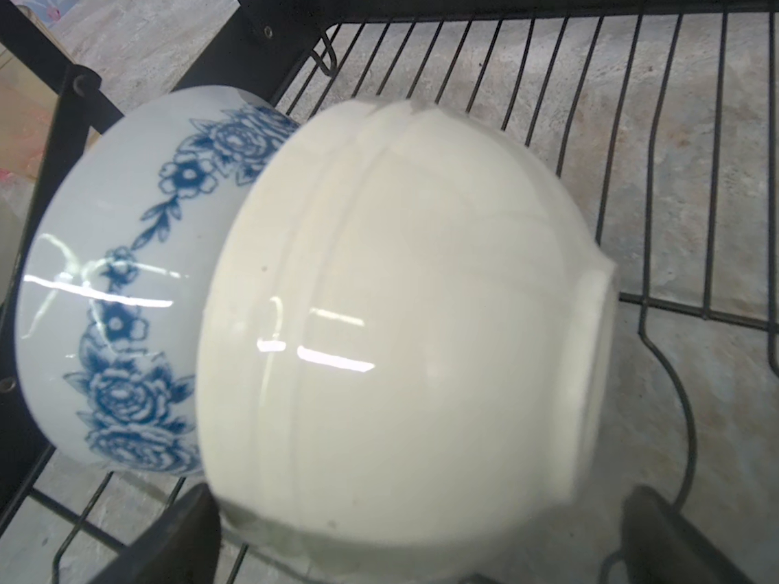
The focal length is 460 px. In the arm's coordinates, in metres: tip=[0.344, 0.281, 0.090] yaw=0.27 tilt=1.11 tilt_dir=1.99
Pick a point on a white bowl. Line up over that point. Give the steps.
White bowl: at (403, 335)
Where the gripper would land: (477, 545)
Gap right in the picture: about 0.009 m, ignoring height (the point only appears left of the landing spot because of the viewpoint)
Gap up in the picture: about 0.018 m
Picture right, in the arm's axes = (cos(yaw), sin(yaw)) = (cos(0.27), sin(0.27)) = (0.964, 0.267)
Picture up, in the arm's axes = (-sin(yaw), cos(yaw)) = (-0.267, 0.964)
Move = gap right * picture right + gap up * picture up = 0.009 * (0.964, 0.267) + 0.018 * (-0.267, 0.964) = (0.004, 0.020) m
New position = tip + move = (0.344, 0.281) + (0.004, 0.020) = (0.348, 0.301) m
Length of the move = sqrt(0.004^2 + 0.020^2) = 0.02040 m
Lined up to begin with (within 0.02 m)? 0.02040 >= 0.02, so no
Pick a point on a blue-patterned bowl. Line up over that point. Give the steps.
Blue-patterned bowl: at (111, 294)
Where the gripper would land: (477, 545)
Gap right in the picture: about -0.056 m
Gap up in the picture: about 0.036 m
Picture right, in the arm's axes = (cos(yaw), sin(yaw)) = (cos(0.27), sin(0.27)) = (0.964, 0.267)
Picture up, in the arm's axes = (-sin(yaw), cos(yaw)) = (-0.267, 0.964)
Move = gap right * picture right + gap up * picture up = -0.056 * (0.964, 0.267) + 0.036 * (-0.267, 0.964) = (-0.064, 0.020) m
New position = tip + move = (0.344, 0.281) + (-0.064, 0.020) = (0.280, 0.301) m
Length of the move = sqrt((-0.064)^2 + 0.020^2) = 0.067 m
Lined up to begin with (within 0.02 m)? 0.067 >= 0.02, so no
